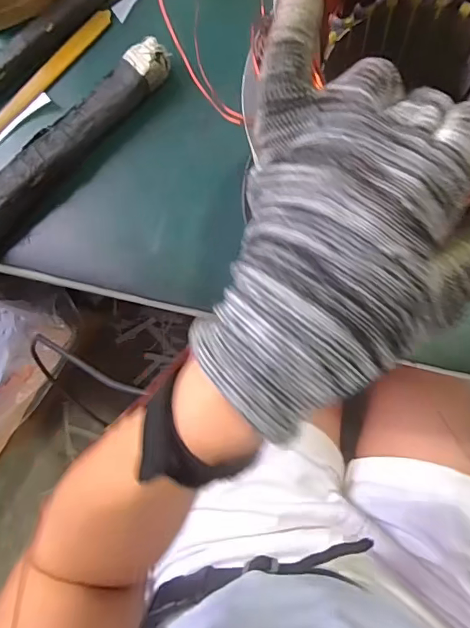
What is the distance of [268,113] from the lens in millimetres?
162

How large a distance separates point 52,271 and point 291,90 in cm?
29.3

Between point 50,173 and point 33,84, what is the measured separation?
95 mm

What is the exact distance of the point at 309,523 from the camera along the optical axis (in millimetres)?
473

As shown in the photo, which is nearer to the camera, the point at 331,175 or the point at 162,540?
the point at 331,175

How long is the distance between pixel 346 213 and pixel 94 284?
0.973 feet

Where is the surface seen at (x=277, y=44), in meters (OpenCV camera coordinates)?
(0.015, -0.097, 0.155)

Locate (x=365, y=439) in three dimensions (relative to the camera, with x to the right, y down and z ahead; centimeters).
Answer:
(15.6, 14.1, 57.0)

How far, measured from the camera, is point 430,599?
44.6cm

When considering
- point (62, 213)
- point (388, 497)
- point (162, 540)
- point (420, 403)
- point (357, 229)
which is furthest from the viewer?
point (420, 403)

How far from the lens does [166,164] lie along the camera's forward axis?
379 millimetres

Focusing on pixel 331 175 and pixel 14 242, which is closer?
pixel 331 175

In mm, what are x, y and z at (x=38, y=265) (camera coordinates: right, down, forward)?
(-162, -44, 389)

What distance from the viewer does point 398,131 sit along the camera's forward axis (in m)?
0.145

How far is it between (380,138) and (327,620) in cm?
36.8

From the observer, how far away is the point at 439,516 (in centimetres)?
47.5

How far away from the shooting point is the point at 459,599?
445 millimetres

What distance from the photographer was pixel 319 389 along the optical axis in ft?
0.522

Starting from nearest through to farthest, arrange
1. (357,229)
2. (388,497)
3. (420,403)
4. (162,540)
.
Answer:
(357,229), (162,540), (388,497), (420,403)

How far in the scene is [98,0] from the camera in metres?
0.384

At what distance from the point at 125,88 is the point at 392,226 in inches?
11.93

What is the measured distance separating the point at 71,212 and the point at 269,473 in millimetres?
309

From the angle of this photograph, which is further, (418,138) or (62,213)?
(62,213)
